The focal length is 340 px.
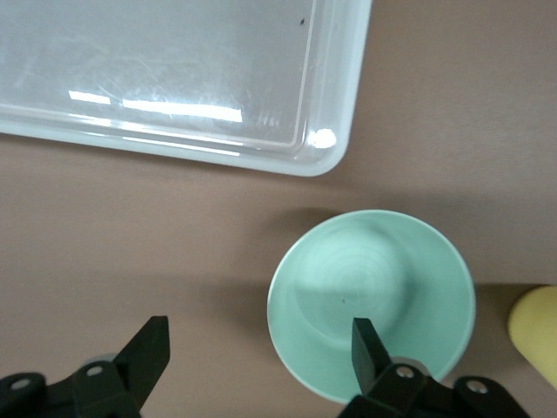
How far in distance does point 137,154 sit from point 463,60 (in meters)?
0.224

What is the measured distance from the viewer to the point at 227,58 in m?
0.217

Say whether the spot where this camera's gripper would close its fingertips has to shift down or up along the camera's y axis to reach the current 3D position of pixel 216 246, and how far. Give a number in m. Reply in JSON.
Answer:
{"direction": "up", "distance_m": 0.039}

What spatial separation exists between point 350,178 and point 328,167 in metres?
0.103

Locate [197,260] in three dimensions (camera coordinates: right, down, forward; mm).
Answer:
(-59, 34, 235)

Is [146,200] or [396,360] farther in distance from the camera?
[146,200]

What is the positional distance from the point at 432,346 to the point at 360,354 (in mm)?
105

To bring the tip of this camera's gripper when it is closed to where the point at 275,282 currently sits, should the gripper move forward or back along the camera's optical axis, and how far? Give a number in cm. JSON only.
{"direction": "forward", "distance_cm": 4.1}

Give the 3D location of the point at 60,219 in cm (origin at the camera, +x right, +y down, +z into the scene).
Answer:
(-15.2, 0.5, 23.1)

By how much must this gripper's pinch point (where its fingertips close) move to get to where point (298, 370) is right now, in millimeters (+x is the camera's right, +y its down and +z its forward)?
(21, 33, 38)

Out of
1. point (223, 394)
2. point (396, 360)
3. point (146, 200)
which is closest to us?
point (396, 360)

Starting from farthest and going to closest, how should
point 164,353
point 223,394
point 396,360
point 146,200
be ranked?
point 223,394, point 146,200, point 396,360, point 164,353

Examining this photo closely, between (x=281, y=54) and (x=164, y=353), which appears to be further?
(x=281, y=54)

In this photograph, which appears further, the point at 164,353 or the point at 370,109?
the point at 370,109

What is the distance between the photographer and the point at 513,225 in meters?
0.233

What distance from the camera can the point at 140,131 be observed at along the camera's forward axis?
0.223 metres

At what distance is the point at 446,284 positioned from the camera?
8.40 inches

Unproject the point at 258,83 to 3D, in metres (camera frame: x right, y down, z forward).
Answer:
(-0.015, -0.084, 0.219)

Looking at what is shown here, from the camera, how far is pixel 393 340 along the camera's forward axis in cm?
23.4

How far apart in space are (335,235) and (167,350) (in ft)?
0.419

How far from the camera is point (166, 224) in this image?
9.12 inches

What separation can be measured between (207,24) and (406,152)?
15.4 cm

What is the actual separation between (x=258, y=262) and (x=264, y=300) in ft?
0.093

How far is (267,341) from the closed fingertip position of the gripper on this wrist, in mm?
86

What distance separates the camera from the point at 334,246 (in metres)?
0.233

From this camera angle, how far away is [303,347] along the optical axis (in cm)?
22.4

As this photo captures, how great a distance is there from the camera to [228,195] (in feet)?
0.752
